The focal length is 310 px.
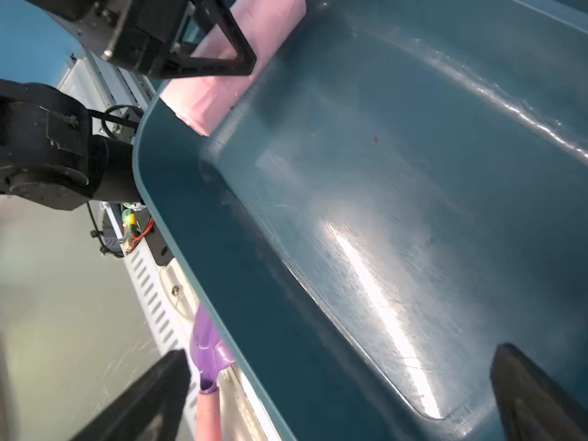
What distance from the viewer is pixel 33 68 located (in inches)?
20.94

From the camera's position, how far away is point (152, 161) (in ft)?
0.962

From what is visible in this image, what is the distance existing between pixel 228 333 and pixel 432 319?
0.139 m

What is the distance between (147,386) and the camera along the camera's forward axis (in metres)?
0.083

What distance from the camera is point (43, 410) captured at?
0.439 meters

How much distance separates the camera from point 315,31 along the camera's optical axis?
28.2 centimetres

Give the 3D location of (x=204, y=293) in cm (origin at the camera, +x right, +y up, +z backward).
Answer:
(-6.1, -4.6, -22.6)

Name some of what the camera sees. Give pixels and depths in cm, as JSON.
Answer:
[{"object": "storage box", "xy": [458, 220], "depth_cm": 20.7}]

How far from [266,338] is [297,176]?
0.423ft

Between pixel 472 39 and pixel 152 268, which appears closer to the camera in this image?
pixel 472 39

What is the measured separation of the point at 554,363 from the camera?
0.173 m

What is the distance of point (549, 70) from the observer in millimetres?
152

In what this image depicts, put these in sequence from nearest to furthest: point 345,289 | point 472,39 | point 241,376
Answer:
point 472,39 → point 345,289 → point 241,376

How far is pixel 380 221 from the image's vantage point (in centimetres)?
23.6

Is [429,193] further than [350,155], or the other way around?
[350,155]

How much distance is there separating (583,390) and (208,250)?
250mm

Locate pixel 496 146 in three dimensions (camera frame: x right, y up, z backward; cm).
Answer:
(14.1, 4.8, -19.7)

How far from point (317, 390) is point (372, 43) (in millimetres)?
254
